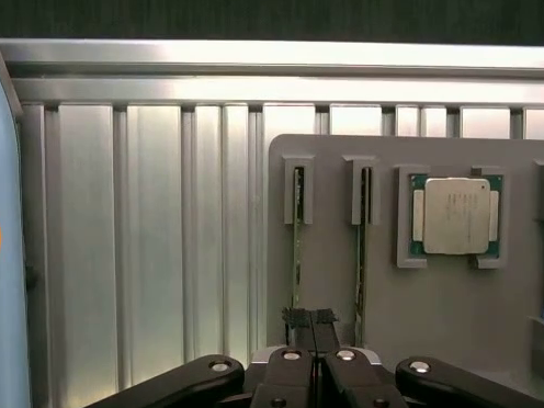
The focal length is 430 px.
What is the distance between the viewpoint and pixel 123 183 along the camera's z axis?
0.862ft

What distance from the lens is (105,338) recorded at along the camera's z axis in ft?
0.879

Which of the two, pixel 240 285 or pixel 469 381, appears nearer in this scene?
pixel 469 381

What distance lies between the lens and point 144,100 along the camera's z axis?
0.259 metres

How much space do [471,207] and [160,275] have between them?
186 mm

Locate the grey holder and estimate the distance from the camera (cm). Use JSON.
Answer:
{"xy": [449, 302], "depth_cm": 25.3}

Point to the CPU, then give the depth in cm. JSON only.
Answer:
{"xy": [455, 217], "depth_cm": 23.8}

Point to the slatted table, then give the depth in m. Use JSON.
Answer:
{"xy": [151, 258], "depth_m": 0.265}

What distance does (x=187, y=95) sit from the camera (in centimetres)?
25.8

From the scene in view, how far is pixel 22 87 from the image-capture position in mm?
257

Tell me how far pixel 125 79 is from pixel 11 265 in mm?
121

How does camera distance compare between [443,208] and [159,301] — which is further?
[159,301]

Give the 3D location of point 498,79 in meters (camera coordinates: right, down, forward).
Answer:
(0.140, -0.077, 0.257)

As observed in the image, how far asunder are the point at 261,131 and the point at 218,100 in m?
0.031

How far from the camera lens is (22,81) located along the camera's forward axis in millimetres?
257

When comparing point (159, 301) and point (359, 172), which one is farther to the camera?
point (159, 301)

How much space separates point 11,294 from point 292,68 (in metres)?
0.194

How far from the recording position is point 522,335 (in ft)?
0.836

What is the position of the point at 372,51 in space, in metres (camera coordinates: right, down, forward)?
(0.060, -0.092, 0.255)

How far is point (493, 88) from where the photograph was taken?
25.7 centimetres
